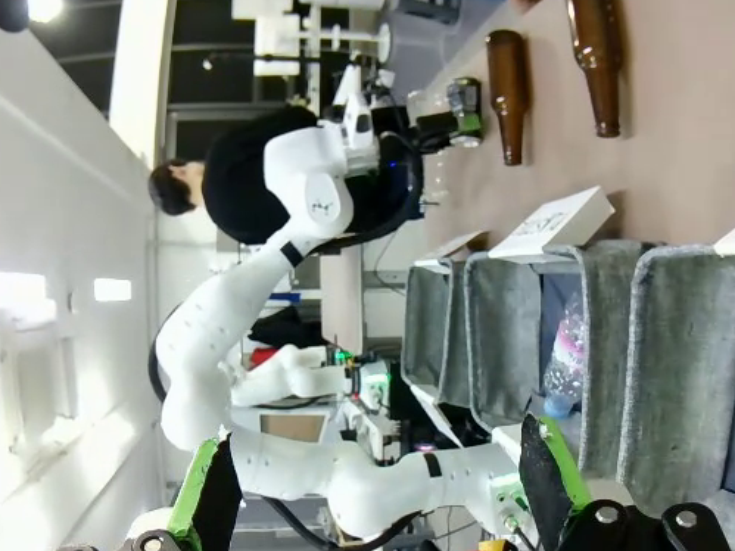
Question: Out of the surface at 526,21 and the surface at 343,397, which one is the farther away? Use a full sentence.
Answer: Of the surface at 526,21 and the surface at 343,397, the one sitting further away is the surface at 343,397.

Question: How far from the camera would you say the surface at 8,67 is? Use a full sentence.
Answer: The z-distance from the camera to the surface at 8,67 is 2.37 m.

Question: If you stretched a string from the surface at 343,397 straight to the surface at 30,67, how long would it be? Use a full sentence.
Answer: Between the surface at 343,397 and the surface at 30,67, the distance is 2.68 m.

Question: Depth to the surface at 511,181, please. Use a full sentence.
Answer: From the viewpoint of this photo, the surface at 511,181 is 0.74 m away.

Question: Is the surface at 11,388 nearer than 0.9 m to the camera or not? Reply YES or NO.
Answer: NO.

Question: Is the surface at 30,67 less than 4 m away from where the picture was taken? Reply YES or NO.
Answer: YES.

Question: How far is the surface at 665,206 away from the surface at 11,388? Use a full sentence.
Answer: From the surface at 665,206 to the surface at 11,388 it is 2.90 m.

